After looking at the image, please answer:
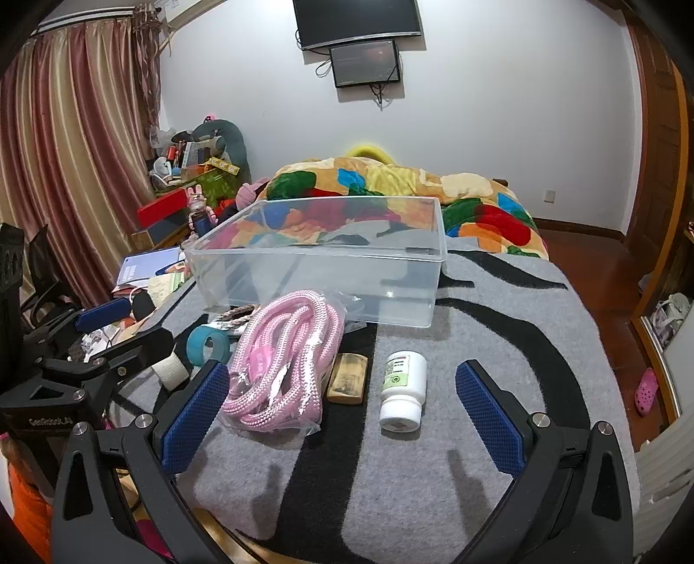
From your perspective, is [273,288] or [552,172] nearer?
[273,288]

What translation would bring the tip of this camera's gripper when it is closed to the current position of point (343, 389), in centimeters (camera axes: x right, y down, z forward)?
(0.1, 3.2, 4.3)

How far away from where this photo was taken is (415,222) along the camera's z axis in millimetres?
325

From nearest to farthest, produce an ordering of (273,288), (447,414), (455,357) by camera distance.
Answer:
(447,414) < (455,357) < (273,288)

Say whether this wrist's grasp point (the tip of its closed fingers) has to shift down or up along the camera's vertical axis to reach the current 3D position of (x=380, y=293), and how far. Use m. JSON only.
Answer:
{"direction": "up", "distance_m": 0.032}

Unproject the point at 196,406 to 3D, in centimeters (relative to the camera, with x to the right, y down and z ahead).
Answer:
(-5.0, 4.1, 7.7)

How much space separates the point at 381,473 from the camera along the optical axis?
128mm

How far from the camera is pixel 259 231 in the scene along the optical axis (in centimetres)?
37.5

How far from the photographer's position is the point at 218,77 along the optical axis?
1343mm

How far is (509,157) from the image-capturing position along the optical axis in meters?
1.332

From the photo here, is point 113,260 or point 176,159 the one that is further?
point 176,159

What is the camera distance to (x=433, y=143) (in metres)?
1.437

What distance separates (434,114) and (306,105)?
2.667 ft

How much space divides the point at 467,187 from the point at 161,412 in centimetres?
88.2

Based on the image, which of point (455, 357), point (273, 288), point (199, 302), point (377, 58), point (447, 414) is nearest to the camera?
point (447, 414)

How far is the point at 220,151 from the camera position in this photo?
1.560 m

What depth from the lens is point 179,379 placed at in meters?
0.187

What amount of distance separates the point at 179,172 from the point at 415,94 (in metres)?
1.652

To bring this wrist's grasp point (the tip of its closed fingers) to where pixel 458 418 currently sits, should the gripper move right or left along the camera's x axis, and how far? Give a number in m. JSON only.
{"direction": "right", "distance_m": 0.076}

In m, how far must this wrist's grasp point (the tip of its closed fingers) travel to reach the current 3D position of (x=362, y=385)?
0.059

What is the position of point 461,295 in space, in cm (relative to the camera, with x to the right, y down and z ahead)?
(12.3, 0.8, 25.3)

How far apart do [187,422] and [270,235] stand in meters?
0.355

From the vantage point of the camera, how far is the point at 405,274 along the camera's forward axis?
0.655 ft

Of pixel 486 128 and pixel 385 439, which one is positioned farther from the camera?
pixel 486 128

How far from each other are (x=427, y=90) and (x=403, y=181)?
3.193ft

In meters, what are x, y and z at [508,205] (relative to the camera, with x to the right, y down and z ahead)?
(0.507, -0.249, 0.667)

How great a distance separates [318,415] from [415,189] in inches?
31.85
